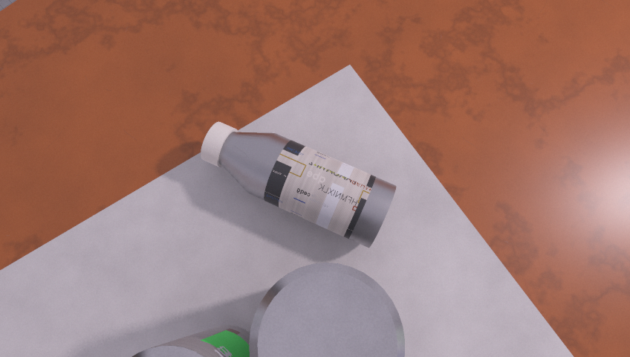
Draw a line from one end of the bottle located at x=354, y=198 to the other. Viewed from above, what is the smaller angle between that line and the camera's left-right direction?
24°
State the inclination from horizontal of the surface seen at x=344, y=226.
58°
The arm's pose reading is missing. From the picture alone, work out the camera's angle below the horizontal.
74°
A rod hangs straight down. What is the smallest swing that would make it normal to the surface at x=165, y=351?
45°
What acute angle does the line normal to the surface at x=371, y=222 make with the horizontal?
61°
